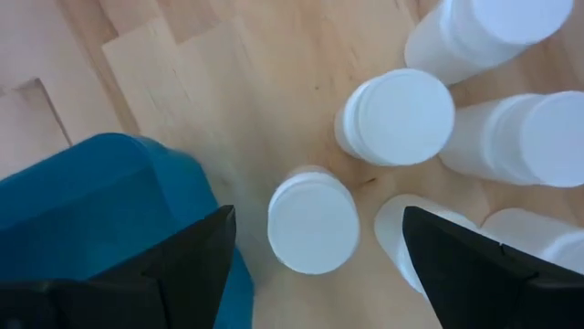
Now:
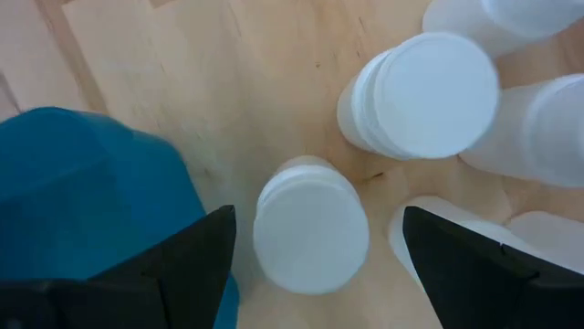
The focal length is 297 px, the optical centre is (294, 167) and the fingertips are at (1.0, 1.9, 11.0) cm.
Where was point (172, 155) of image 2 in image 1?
[195, 166]
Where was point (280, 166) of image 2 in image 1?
[287, 174]
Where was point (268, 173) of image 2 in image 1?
[278, 180]
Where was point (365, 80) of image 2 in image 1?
[353, 105]
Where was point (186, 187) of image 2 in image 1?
[207, 193]
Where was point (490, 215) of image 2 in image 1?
[470, 212]
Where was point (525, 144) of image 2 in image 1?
[486, 151]
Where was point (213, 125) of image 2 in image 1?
[228, 140]
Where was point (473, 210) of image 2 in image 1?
[453, 208]
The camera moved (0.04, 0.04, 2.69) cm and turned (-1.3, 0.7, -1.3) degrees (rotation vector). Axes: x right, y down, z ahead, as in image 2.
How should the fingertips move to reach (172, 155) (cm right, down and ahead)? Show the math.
In image 1: (195, 166)
Lens distortion: small
With the camera's turn undone = (195, 166) rotated by (1.3, -0.7, 1.3) degrees = (191, 157)
Parallax in x = 191 - 172 = 19 px
Pixels from centre = 191 - 294 = -103 px
Depth = (focal length * move right - pixels from centre * move ahead) / parallax = (297 * 0.04 - (-103) * 2.69) / 19 = (11.88 - (-277.07)) / 19 = 288.95 / 19 = 15.2 cm
Right of the camera = (x - centre x) * depth / focal length = (172 - 294) * 15.2 / 297 = -6.2 cm
Down from the camera = (y - centre y) * depth / focal length = (155 - 167) * 15.2 / 297 = -0.6 cm
Offset = (right, down, depth) - fingertips = (-6.2, -0.6, 15.2) - (1.0, 1.9, 11.0) = (-7.2, -2.5, 4.2) cm
Is that point where the fingertips would close? no
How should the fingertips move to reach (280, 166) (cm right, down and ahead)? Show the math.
In image 1: (287, 174)
Lens distortion: small
With the camera's turn undone = (287, 174) rotated by (1.3, -0.7, 1.3) degrees = (283, 167)
Parallax in x = 283 - 280 = 3 px, too small to triangulate
Depth by eye ≈ 16.1 cm
Right of the camera = (x - centre x) * depth / focal length = (280 - 294) * 16.1 / 297 = -0.8 cm
Down from the camera = (y - centre y) * depth / focal length = (166 - 167) * 16.1 / 297 = -0.1 cm
Offset = (right, down, depth) - fingertips = (-0.8, -0.1, 16.1) - (1.0, 1.9, 11.0) = (-1.8, -2.0, 5.1) cm
Is that point where the fingertips would close? no
